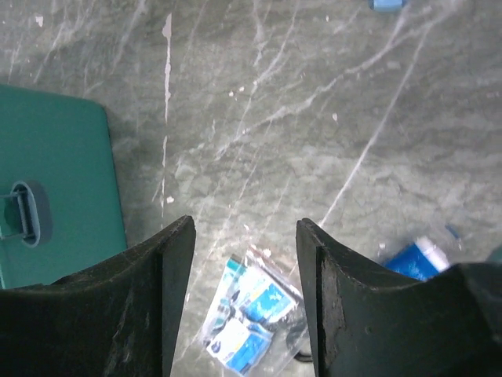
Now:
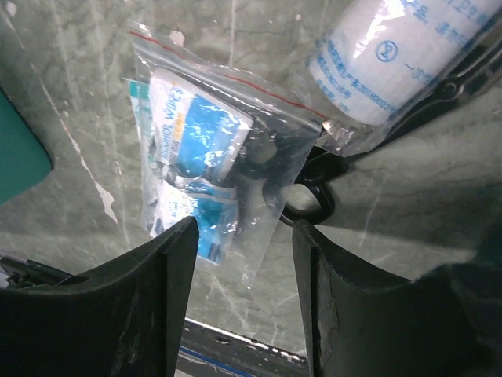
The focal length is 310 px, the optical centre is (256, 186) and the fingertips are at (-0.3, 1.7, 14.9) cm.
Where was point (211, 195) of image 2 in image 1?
[260, 334]
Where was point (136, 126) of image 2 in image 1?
[219, 280]
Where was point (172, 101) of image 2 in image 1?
[259, 282]
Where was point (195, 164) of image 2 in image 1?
[255, 314]
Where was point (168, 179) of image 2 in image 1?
[239, 319]
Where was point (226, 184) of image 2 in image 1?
[269, 330]
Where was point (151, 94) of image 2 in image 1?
[247, 275]
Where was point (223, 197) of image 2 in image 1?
[265, 336]
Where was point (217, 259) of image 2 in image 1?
[245, 373]
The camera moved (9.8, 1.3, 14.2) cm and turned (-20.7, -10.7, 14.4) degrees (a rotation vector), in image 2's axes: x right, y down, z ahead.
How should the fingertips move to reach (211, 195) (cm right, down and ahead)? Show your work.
Match in image 1: (260, 334)
Lens distortion: small
Without the rotation = (260, 334) rotated by (20.7, 10.7, -14.4) degrees = (337, 203)
Parallax in x = 337 - 211 = 126 px
Pixels from centre = 337 - 256 = 81 px
Depth = (focal length × move right - pixels from centre × move ahead) / parallax = (310 × 9.8 - 81 × 14.2) / 126 = (3038 - 1150.2) / 126 = 1887.8 / 126 = 15.0 cm
Right of the camera = (x - centre x) × depth / focal length = (211 - 256) × 15.0 / 310 = -2.2 cm
Down from the camera = (y - centre y) × depth / focal length = (195 - 186) × 15.0 / 310 = 0.4 cm
From the fingertips = (right, down, depth) - fingertips = (-2.2, 0.4, 15.0) - (-0.3, 1.7, 14.9) = (-1.9, -1.3, 0.1) cm
Is that point where the fingertips would close? maybe
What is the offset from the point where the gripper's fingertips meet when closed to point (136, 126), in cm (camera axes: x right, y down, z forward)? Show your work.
Match in image 1: (219, 280)
Lens distortion: small
Without the rotation = (219, 280) rotated by (20.7, 10.7, -14.4) degrees = (287, 165)
Parallax in x = 287 - 136 = 151 px
Pixels from centre = 287 - 256 = 31 px
Depth = (focal length × move right - pixels from centre × move ahead) / parallax = (310 × 9.8 - 31 × 14.2) / 151 = (3038 - 440.2) / 151 = 2597.8 / 151 = 17.2 cm
Right of the camera = (x - centre x) × depth / focal length = (136 - 256) × 17.2 / 310 = -6.7 cm
Down from the camera = (y - centre y) × depth / focal length = (126 - 186) × 17.2 / 310 = -3.3 cm
From the fingertips = (right, down, depth) - fingertips = (-6.7, -3.3, 17.2) - (-0.3, 1.7, 14.9) = (-6.4, -5.0, 2.3) cm
Is that point where the fingertips would close? no
